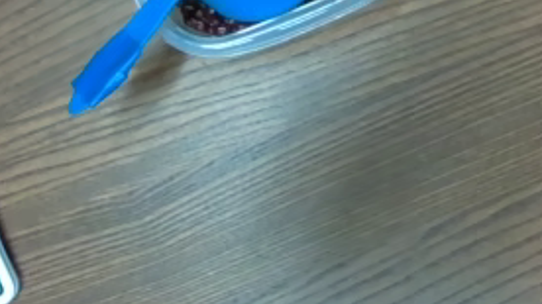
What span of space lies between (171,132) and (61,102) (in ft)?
0.244

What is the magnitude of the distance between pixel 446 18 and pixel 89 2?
0.229m

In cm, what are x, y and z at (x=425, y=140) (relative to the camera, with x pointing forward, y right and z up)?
(40.5, 9.9, 0.8)

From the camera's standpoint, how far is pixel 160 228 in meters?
0.420

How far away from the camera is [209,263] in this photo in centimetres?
42.1

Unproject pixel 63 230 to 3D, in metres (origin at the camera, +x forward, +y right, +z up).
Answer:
(0.423, -0.135, -0.051)

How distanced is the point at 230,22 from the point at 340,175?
0.123 m

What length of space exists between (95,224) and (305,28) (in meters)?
0.192

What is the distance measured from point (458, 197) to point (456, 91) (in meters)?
0.068

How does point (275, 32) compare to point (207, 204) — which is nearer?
point (275, 32)

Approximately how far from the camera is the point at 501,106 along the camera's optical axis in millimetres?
401

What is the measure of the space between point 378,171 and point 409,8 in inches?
4.16

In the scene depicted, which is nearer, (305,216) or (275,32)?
(275,32)

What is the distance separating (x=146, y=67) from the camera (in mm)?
410

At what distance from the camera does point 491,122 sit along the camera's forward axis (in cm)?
40.2

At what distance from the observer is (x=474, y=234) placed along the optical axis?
0.410 metres

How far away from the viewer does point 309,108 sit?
1.336ft

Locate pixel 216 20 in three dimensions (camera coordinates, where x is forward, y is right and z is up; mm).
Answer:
(363, -31, 76)

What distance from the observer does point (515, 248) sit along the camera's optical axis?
40.9 cm

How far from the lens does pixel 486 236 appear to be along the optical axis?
0.409 m
